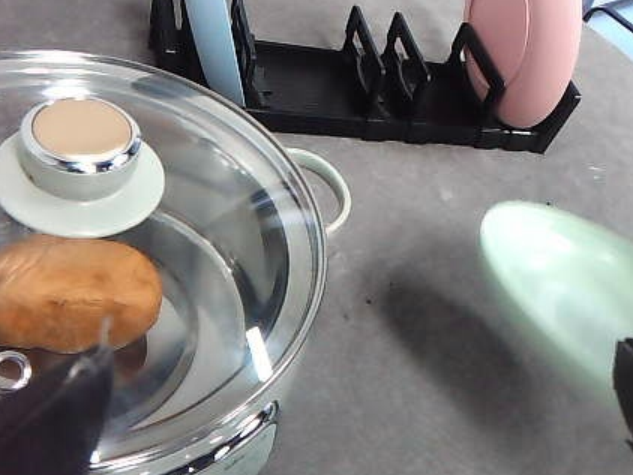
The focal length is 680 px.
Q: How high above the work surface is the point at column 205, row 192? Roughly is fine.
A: 0.08 meters
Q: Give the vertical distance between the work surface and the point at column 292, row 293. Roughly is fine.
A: 0.13 meters
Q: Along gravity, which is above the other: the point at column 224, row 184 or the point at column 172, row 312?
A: the point at column 224, row 184
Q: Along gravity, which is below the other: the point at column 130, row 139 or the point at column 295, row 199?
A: the point at column 295, row 199
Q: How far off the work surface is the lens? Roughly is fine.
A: 0.41 meters
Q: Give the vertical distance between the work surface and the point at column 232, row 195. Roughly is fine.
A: 0.10 meters
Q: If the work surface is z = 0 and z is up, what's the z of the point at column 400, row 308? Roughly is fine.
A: 0.00 meters
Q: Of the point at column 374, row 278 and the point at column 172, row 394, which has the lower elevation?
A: the point at column 374, row 278
